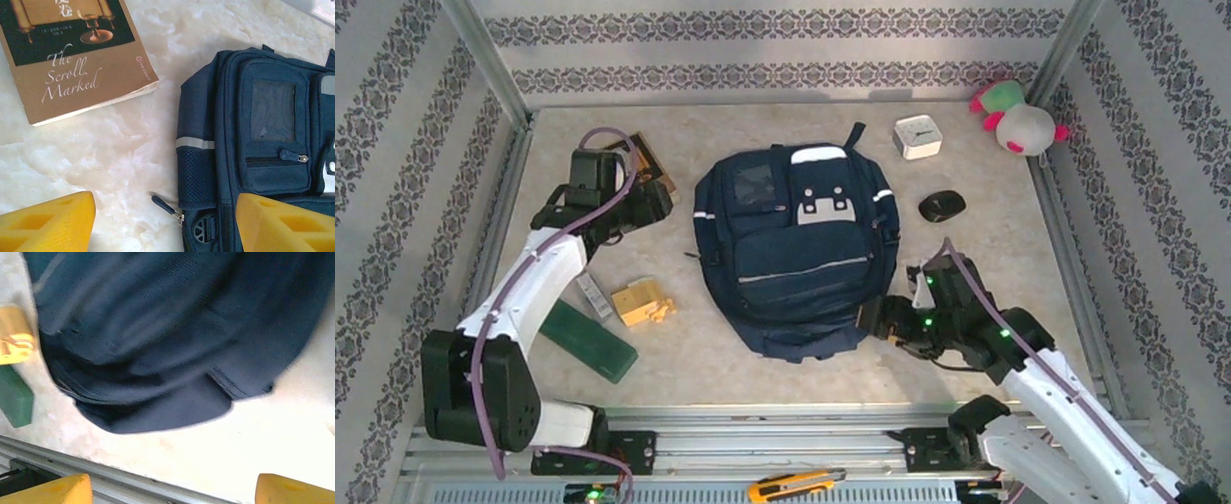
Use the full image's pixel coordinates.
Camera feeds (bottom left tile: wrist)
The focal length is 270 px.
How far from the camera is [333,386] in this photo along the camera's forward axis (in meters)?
0.169

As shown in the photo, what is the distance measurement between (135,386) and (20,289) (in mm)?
349

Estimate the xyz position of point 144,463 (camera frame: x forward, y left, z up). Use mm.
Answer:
(296, 25, -93)

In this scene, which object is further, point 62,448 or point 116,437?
point 62,448

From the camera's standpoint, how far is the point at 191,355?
16.2 centimetres

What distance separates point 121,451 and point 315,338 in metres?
0.237

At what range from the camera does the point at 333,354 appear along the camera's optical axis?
6.57 inches

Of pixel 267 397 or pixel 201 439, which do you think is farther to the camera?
pixel 201 439

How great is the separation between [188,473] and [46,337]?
19.3 centimetres

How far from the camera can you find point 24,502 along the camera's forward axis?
0.070 meters

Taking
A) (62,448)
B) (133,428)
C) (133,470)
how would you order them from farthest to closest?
(62,448)
(133,470)
(133,428)

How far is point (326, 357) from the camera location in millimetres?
170

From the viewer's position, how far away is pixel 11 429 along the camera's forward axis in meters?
0.538

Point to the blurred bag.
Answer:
(178, 311)

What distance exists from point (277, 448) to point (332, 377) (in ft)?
0.208

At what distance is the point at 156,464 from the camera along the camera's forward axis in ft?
0.930

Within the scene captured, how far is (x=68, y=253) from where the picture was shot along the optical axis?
22.3 cm

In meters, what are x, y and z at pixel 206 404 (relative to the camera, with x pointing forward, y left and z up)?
(0.173, -0.024, -0.017)
